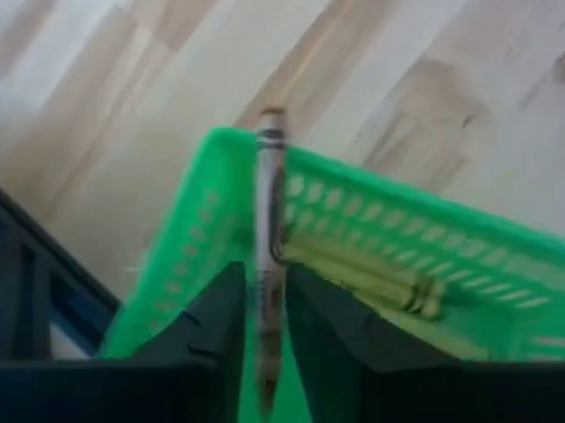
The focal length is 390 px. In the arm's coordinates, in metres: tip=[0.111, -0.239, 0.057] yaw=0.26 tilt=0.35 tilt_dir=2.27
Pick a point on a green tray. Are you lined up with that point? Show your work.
Green tray: pixel (507, 290)
Spot straight below the gripper: (276, 247)
Offset right in the image ≈ 0.086 m
Offset up in the image ≈ -0.011 m
Image right, in the arm's axes = (cos(yaw), sin(yaw)) = (cos(0.26), sin(0.26)) = (0.966, 0.257)
Image up, in the arm's axes = (-sin(yaw), cos(yaw)) = (-0.257, 0.966)
Move = offset right × image right + offset up × image up = 0.086 × (0.966, 0.257) + (-0.011) × (-0.257, 0.966) = (0.086, 0.011) m
Target = tip + move = (0.111, -0.239) + (0.086, 0.011) = (0.197, -0.228) m
Length of the move = √(0.086² + 0.011²) = 0.087 m
Lined up (within 0.02 m)? 0.087 ≥ 0.02, so no
